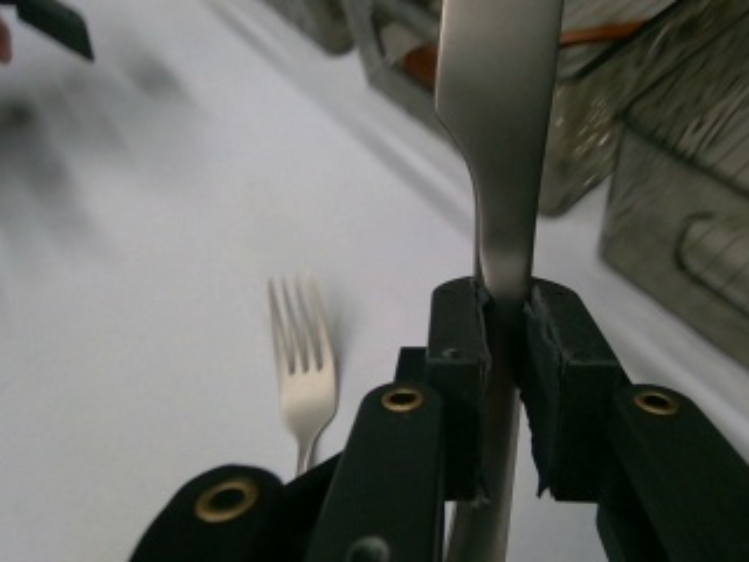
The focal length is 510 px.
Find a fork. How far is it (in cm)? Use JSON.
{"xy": [303, 347], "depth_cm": 21.5}
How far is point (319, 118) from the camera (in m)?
0.286
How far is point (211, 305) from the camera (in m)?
0.233
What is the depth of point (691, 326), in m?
0.195
